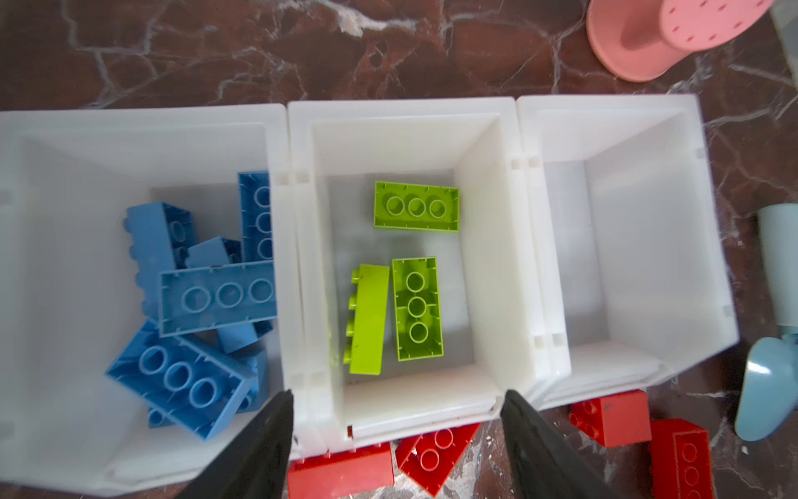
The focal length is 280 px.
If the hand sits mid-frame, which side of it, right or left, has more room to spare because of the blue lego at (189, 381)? Right
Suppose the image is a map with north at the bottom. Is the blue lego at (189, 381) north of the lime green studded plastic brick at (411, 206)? Yes
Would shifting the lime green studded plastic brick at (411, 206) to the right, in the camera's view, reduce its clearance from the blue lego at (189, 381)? No
